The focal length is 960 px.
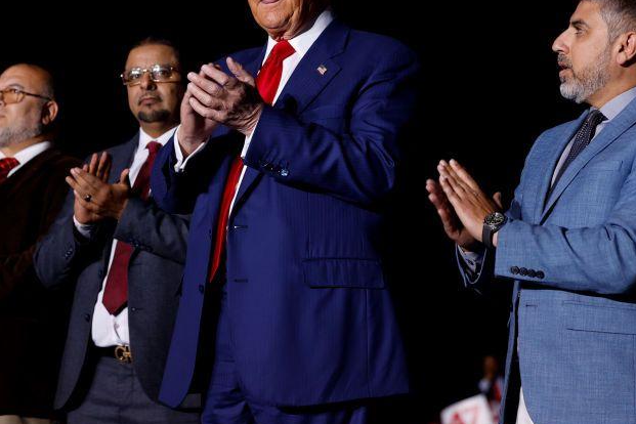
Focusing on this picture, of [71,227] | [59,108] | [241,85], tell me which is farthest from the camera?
[59,108]

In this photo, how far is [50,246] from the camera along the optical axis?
2.69m

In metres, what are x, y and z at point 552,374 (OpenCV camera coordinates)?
(0.46, 0.32, 1.94)

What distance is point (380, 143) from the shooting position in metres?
1.94

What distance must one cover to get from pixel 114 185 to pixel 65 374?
568 mm

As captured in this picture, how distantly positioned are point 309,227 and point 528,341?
509 mm

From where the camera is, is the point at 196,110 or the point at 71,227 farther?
the point at 71,227

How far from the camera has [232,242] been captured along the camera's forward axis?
6.54ft

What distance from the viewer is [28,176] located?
302 cm

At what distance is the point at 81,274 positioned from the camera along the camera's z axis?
2.77 meters

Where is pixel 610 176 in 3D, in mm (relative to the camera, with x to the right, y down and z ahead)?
(588, -72, 1975)

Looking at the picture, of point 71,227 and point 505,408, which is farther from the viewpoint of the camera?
point 71,227

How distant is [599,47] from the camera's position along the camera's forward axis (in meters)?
2.09

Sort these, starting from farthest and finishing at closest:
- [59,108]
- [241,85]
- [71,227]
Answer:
[59,108]
[71,227]
[241,85]

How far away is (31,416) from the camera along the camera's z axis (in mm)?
2765

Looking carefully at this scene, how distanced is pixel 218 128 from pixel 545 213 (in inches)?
29.7

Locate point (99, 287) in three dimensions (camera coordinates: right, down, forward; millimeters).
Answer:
(-626, 216, 2710)

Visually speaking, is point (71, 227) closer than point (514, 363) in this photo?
No

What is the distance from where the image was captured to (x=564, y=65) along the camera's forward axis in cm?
218

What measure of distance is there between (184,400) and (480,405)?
16.1 ft

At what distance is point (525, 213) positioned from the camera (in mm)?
2198

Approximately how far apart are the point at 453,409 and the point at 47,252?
4.83 meters

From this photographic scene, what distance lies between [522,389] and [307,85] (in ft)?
2.53
